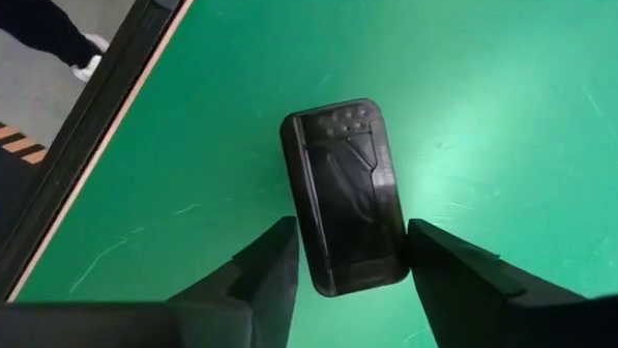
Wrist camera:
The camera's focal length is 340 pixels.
Determine the distance from the spot at (370, 44) to the spot at (559, 161).
a: 0.038 m
b: 0.069 m
c: 0.124 m
Answer: c
Need depth of the spot at (409, 142) from the camera.
a: 0.179 m
b: 0.292 m
Answer: a
Let me check the distance from the spot at (43, 224) to the spot at (409, 142).
a: 0.102 m
b: 0.199 m
Answer: b
Distance of the spot at (241, 231) relative to the spot at (419, 20)?
a: 0.091 m
b: 0.238 m
c: 0.147 m
d: 0.056 m
Answer: c
Is the gap between the camera and the spot at (241, 231) smaller than 0.4 m?
a: Yes
b: No
Answer: a
Distance of the spot at (559, 161) from the lens?
a: 0.120 m
b: 0.181 m
Answer: b
From the camera, how far is the spot at (419, 20)?
a: 0.088 m
b: 0.175 m
Answer: b
I need to know if the spot at (567, 192) is closer than 0.3 m to the camera.
a: No
b: Yes
Answer: b
